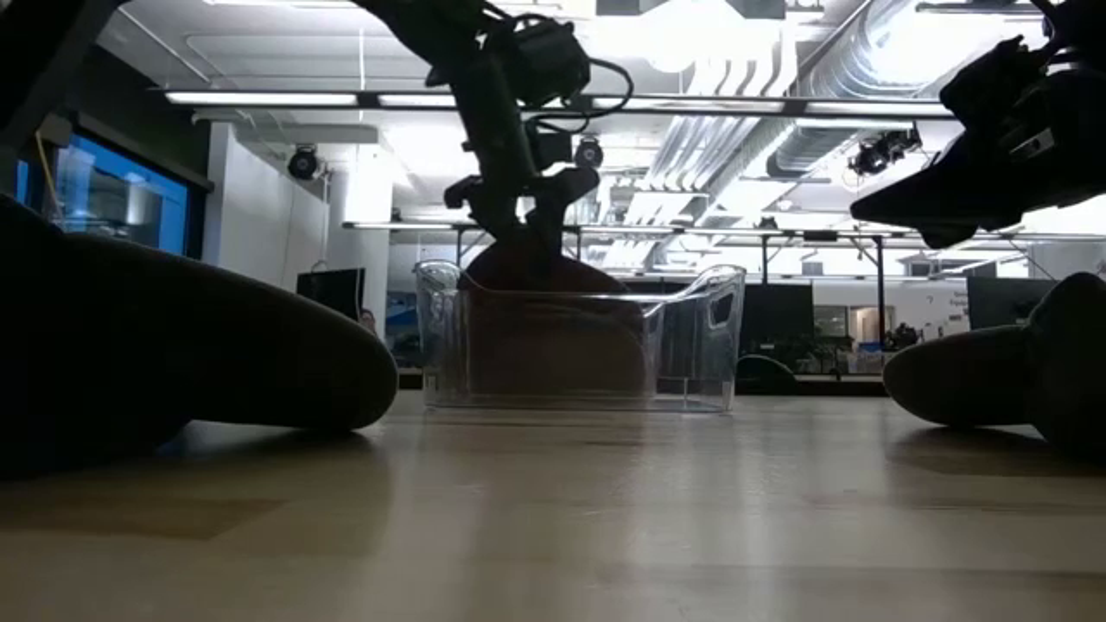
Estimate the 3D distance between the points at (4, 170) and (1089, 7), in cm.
74.9
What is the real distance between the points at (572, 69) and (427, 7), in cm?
14.4
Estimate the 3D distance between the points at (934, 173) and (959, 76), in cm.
7.9
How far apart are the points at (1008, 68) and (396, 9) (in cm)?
46.2
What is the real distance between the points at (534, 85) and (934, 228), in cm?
35.8
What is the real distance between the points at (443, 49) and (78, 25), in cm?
27.2
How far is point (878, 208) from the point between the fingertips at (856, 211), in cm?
1.4
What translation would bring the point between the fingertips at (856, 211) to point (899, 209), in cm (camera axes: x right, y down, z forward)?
2.1, 0.2, -1.6
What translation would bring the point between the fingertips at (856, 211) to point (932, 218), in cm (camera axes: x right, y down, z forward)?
3.8, 0.9, -2.5
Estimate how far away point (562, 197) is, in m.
0.503
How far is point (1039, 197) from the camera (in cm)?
32.1
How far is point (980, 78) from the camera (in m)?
0.371
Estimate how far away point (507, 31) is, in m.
0.514
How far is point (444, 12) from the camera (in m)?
0.488
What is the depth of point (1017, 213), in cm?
37.8
